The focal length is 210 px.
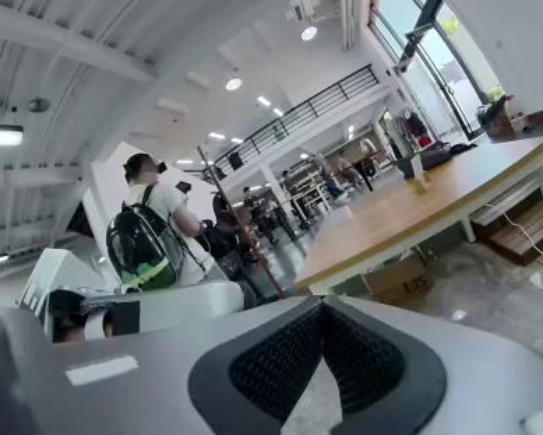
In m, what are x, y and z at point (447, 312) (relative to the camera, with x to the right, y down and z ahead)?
(0.940, 0.573, 0.887)

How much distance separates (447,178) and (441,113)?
4.808 metres

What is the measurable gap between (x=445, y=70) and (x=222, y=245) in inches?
196.32

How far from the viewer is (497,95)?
6.018 ft

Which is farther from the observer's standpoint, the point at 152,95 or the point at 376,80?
the point at 376,80

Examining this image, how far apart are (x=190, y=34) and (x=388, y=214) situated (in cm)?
228.3

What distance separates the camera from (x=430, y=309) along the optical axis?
99.5 cm

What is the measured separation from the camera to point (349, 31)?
4653 mm

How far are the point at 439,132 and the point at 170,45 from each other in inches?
208.65

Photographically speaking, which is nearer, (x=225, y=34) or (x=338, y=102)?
(x=225, y=34)

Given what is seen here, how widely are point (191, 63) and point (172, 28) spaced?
1.264ft

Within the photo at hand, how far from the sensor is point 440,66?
2479 mm

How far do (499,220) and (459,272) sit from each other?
1.484ft

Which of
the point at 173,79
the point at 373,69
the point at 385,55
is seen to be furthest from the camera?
the point at 373,69

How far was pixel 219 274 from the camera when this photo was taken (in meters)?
1.405

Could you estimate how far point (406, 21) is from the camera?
285.0 centimetres

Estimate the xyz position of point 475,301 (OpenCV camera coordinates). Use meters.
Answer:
(1.063, 0.505, 0.791)

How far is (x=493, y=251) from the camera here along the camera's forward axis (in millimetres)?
930

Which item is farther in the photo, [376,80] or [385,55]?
[376,80]

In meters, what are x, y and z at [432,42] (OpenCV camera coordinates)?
(2.960, -3.407, 2.505)

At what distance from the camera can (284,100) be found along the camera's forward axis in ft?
21.190

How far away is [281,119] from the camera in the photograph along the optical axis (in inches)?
264.48

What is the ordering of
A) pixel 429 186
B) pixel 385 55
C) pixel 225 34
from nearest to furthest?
pixel 429 186
pixel 225 34
pixel 385 55
